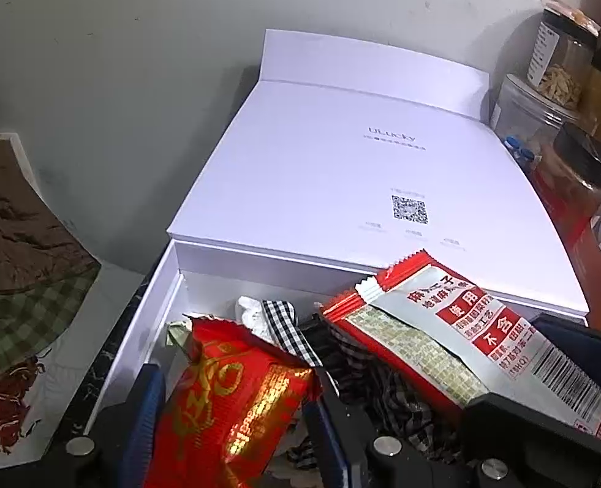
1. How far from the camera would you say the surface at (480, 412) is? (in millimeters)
87
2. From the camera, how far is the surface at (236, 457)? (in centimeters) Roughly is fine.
8
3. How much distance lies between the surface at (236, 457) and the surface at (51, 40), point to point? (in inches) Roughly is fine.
21
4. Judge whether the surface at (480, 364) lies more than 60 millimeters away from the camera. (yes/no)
yes
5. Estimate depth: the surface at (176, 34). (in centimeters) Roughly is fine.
36
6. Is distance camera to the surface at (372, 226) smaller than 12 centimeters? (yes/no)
no
